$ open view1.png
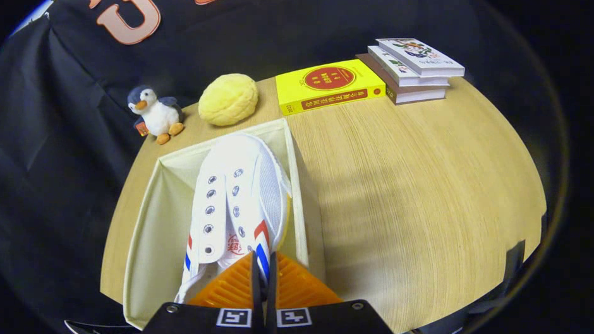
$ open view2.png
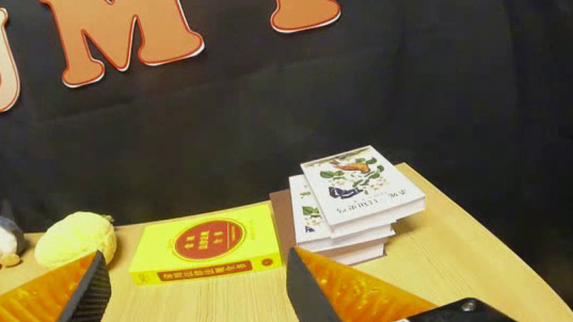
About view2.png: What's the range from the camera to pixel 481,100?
82.2 cm
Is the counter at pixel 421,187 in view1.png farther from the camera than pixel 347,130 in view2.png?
no
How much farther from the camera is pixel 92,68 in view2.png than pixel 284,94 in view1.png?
21.9 cm
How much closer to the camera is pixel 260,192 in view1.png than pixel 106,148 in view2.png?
64.0 cm
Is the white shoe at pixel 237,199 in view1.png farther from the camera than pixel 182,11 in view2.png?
no
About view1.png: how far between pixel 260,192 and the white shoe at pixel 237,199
2.1 cm
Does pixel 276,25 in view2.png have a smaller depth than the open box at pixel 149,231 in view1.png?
no
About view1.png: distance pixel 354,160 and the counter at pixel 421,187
13.1 cm
